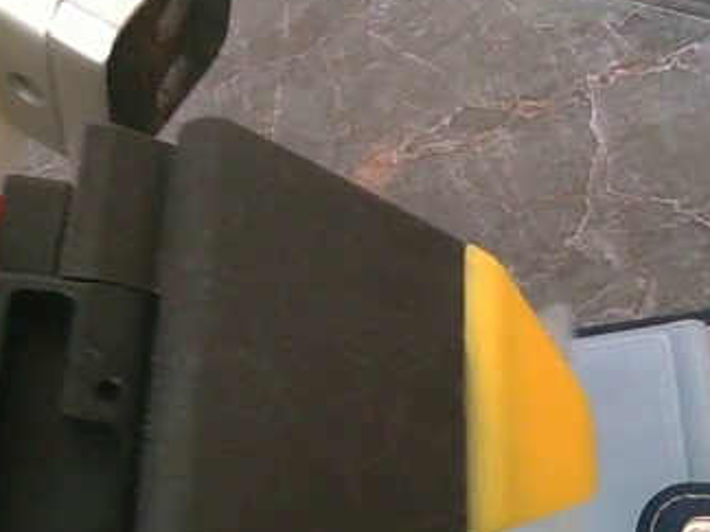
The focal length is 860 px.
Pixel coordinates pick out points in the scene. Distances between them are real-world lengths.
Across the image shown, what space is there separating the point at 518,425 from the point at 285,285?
1.26 inches

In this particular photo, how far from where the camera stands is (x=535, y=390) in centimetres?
10.6

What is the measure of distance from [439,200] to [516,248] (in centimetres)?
2.6

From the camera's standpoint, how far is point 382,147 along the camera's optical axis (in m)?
0.241

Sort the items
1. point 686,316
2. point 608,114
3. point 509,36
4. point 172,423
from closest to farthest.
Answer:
point 172,423 → point 686,316 → point 608,114 → point 509,36

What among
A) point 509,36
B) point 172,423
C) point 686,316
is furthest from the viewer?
point 509,36

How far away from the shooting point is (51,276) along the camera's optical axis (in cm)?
9.5

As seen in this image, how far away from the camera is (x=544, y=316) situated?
201 millimetres

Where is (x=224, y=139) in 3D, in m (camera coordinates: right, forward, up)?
(-0.014, 0.099, 0.014)

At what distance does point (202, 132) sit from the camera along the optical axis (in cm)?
10.0

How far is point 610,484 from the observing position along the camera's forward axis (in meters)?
0.177

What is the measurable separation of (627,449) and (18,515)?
0.130 meters

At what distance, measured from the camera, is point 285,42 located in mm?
270

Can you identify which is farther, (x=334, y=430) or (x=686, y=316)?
(x=686, y=316)

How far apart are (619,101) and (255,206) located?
0.462ft

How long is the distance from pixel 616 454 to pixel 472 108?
0.100 meters

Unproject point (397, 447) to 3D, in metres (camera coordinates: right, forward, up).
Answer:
(0.005, 0.091, -0.020)

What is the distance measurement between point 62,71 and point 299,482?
0.271 feet

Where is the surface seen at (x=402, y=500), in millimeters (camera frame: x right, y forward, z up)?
(5, 89, -25)

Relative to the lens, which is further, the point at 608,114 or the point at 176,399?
the point at 608,114

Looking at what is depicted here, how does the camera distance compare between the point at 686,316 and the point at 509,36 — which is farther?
the point at 509,36

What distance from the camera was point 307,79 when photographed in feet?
0.858

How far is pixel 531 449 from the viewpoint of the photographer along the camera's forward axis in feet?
0.335
